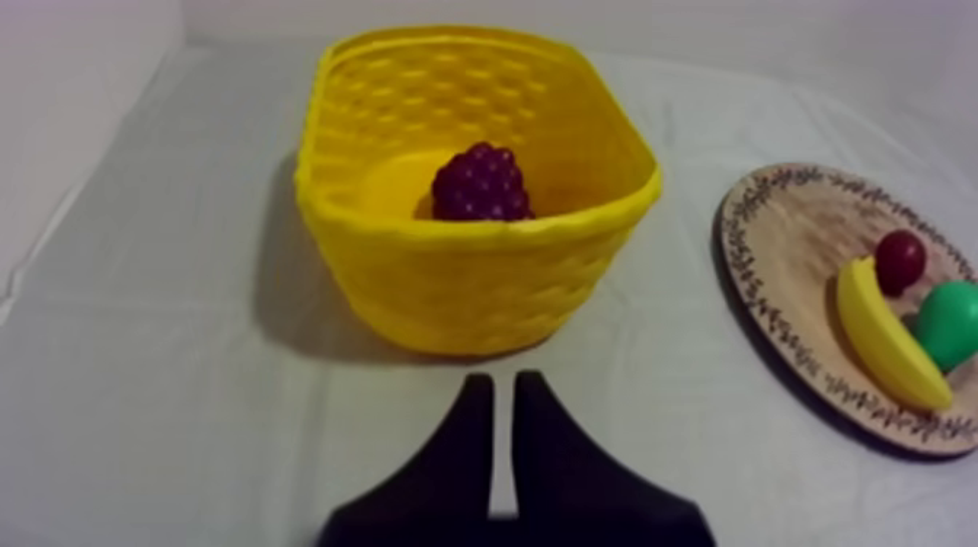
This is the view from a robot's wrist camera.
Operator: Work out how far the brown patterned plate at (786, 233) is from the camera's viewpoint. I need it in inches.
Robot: Roughly 17.2 in.
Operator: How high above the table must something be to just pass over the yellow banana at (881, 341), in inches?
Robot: Roughly 1.5 in.
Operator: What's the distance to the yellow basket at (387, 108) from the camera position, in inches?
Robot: Roughly 16.8 in.
